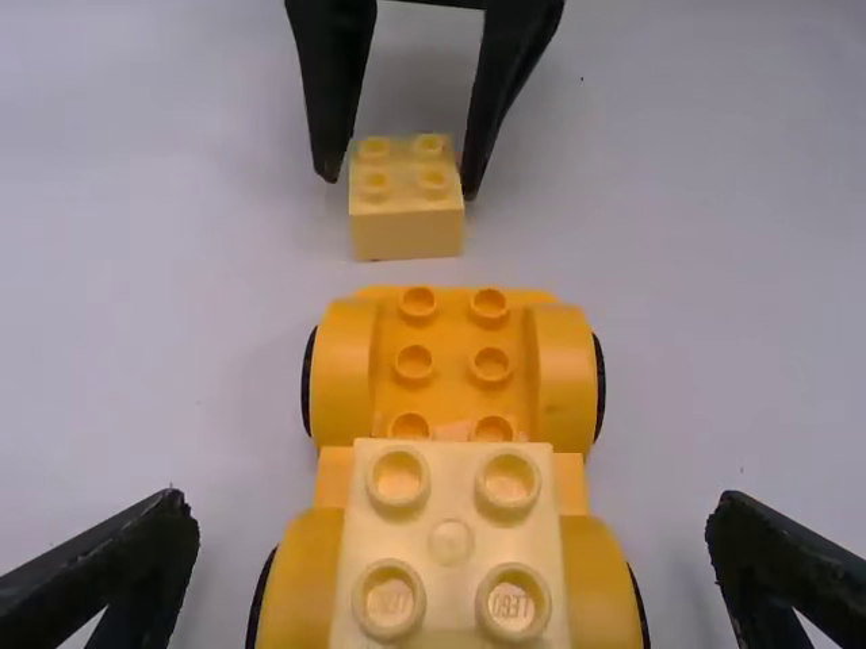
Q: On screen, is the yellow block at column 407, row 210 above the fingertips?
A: yes
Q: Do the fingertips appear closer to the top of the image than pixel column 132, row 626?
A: yes
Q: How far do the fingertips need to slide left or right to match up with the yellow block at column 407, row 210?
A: left: 1.1 centimetres
